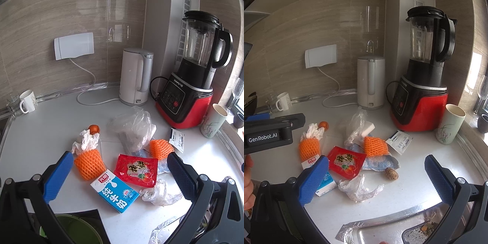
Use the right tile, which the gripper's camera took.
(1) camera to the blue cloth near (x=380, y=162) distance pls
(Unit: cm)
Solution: 33.6
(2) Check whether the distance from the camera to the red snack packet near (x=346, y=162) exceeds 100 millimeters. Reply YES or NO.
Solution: YES.
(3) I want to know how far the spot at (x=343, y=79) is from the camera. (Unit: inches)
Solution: 26.9
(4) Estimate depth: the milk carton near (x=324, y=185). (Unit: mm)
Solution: 241
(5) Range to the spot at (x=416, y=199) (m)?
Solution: 0.233
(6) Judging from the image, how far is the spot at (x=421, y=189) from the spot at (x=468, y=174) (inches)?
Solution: 7.7
